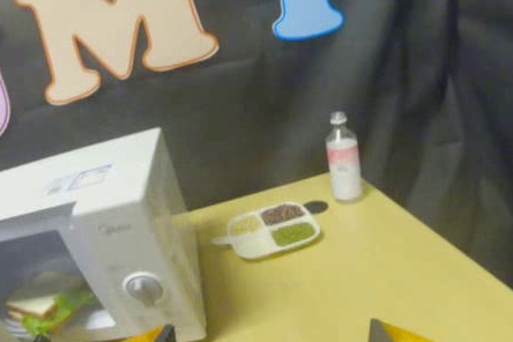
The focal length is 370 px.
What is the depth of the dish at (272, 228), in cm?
66.9
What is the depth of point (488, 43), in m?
0.65
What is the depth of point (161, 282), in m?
0.37
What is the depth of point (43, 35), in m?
0.58
